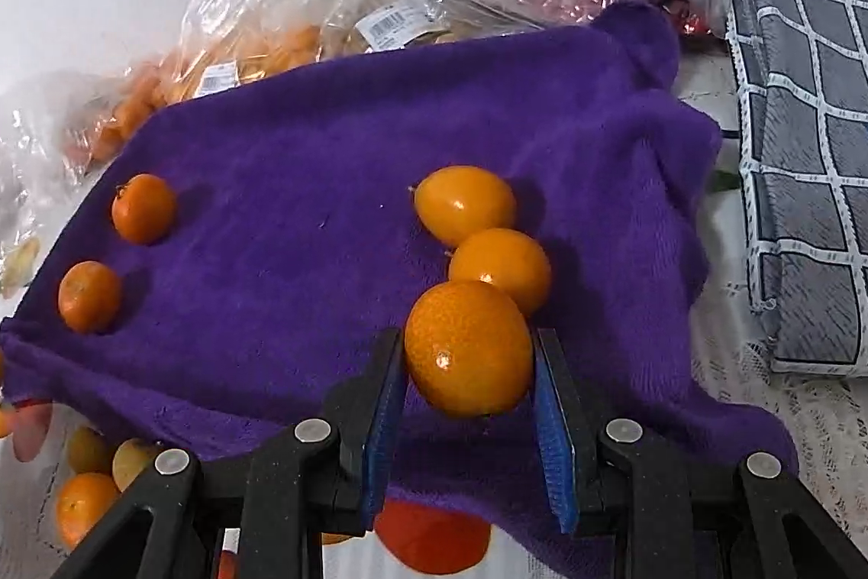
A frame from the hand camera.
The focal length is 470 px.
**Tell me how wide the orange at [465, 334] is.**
approx. 29 millimetres

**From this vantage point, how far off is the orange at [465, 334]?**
approx. 103 millimetres

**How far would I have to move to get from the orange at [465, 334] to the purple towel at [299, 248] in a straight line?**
approx. 128 millimetres

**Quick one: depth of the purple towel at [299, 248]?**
approx. 206 millimetres

